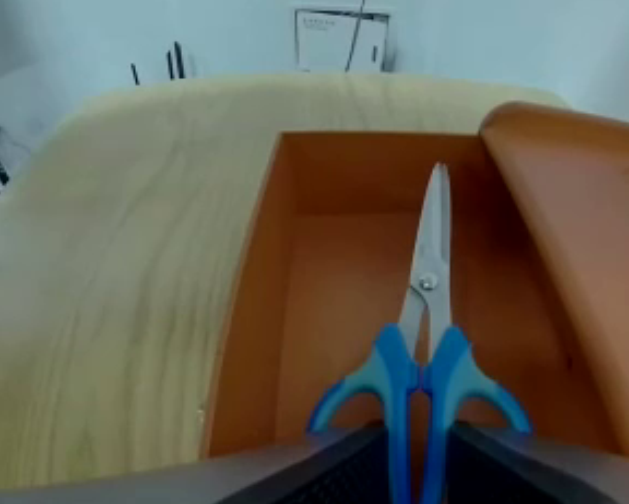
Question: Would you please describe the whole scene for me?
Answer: A gripper is holding a pair of blue-handled scissors over an open orange box. The box sits on a light wooden surface with its lid open to the right. Behind it is a pale background with a few dark, thin items and a white rectangular object with a dark edge.

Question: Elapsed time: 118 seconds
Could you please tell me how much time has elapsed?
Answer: 118 seconds.

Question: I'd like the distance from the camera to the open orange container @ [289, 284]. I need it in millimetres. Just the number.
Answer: 169

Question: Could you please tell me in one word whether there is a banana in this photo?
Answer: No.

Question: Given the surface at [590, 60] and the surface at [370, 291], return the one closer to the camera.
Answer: surface at [370, 291]

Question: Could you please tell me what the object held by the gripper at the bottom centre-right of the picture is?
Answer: It is a pair of scissors with blue handles.

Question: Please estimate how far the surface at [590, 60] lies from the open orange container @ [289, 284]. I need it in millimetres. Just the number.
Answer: 433

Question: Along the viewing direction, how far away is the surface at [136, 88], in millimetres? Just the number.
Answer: 366

